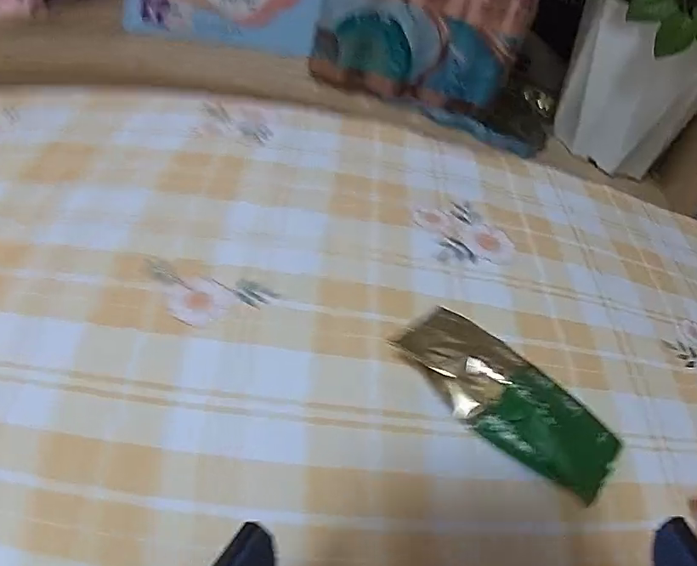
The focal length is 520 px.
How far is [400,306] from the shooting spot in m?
0.261

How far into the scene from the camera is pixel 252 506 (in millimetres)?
172

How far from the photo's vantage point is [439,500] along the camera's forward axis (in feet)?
0.609

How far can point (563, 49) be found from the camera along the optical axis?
2.104 ft

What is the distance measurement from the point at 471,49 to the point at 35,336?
0.428m

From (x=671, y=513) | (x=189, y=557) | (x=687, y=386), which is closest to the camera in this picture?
(x=189, y=557)

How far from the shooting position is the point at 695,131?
0.486 metres

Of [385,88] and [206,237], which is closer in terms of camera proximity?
[206,237]

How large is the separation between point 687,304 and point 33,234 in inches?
16.97

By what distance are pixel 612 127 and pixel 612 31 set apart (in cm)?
10.8

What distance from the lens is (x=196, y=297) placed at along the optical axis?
241 mm

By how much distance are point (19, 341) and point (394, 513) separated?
182mm

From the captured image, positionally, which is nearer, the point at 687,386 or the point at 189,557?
the point at 189,557

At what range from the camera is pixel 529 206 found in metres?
0.365

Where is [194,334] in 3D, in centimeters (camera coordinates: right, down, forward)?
(-6.9, 2.0, 22.5)

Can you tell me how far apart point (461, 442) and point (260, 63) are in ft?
1.596

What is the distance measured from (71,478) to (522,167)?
385mm

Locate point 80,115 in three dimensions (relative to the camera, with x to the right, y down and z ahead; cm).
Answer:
(-21.1, -13.5, 35.3)

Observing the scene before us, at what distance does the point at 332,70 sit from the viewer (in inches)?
20.19

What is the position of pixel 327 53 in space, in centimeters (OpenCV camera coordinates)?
(-3.1, -23.5, 50.3)

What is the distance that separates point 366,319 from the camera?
0.250 m

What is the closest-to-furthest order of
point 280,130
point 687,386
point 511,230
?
point 687,386, point 511,230, point 280,130
